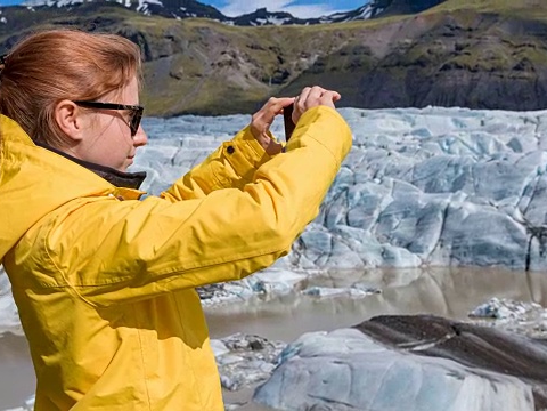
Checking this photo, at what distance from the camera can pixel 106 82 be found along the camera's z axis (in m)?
1.31

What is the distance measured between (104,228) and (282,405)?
15.1ft

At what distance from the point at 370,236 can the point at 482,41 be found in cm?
5600

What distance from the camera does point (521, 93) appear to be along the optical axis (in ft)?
194

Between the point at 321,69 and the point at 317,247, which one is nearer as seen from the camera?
the point at 317,247

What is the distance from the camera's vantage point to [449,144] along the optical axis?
17.7 meters

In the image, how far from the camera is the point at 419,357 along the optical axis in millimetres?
5702

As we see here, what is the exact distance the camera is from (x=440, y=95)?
62064 millimetres

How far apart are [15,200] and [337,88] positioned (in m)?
69.1

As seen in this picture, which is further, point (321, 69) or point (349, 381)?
point (321, 69)

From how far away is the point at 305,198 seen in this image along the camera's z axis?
44.4 inches

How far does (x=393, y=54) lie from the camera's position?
2749 inches

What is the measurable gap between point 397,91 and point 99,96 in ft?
214

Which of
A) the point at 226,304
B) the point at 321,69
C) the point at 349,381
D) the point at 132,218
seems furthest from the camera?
the point at 321,69

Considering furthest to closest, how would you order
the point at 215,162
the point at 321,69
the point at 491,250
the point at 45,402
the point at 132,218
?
the point at 321,69
the point at 491,250
the point at 215,162
the point at 45,402
the point at 132,218

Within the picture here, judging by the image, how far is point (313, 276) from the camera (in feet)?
40.9

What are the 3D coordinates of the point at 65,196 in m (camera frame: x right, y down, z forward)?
(-0.33, -0.01, 1.17)

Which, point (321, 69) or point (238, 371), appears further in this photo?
point (321, 69)

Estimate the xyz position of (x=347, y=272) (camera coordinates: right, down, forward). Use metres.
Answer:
(1.25, 1.13, 12.80)

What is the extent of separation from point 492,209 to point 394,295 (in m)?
3.28

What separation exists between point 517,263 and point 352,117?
11.7 metres

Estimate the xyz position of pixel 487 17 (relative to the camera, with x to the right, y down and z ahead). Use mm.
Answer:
(20242, -17772, 71747)

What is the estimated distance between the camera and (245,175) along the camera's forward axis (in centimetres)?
167
